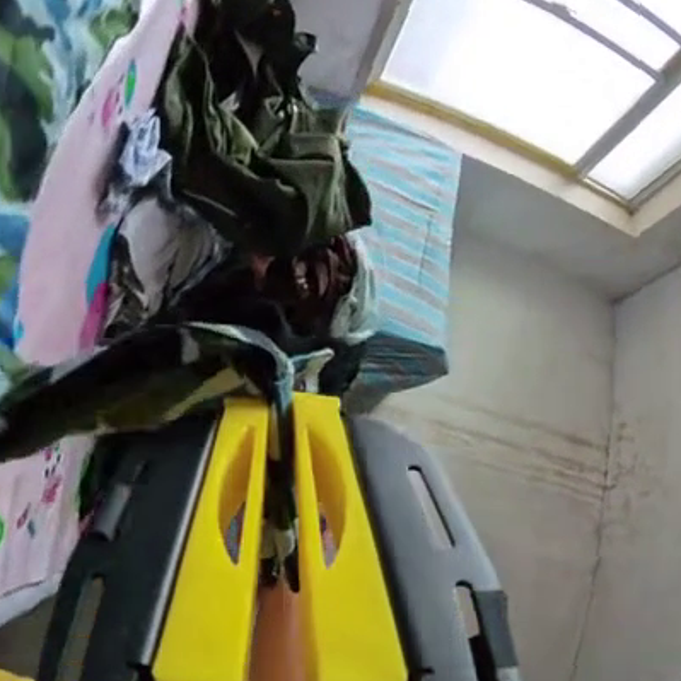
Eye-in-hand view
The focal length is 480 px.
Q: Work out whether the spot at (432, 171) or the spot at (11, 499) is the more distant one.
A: the spot at (432, 171)
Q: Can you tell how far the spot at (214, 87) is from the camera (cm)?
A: approx. 76.9 centimetres
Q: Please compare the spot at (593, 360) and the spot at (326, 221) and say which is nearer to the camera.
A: the spot at (326, 221)
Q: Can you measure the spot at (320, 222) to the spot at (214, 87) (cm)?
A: approx. 31.2 centimetres
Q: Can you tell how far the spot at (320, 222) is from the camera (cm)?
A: approx. 89.4 centimetres
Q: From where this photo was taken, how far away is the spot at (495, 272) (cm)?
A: approx. 303.5 centimetres
